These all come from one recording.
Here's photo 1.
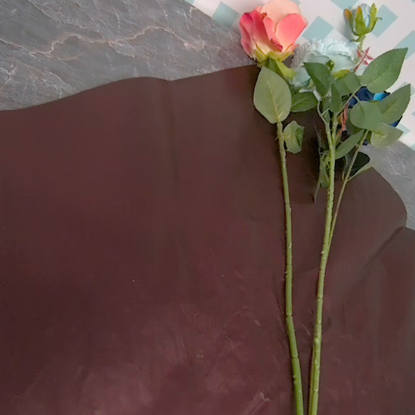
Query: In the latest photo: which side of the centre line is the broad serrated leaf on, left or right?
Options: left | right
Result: right
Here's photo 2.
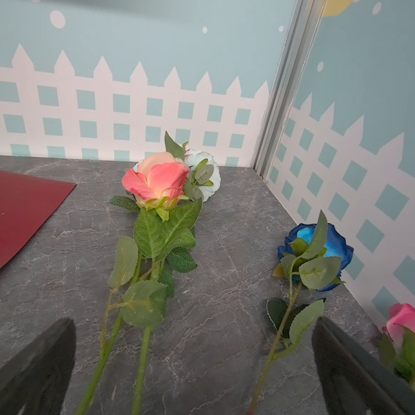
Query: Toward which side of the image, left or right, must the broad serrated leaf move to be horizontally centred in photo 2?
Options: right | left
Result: right
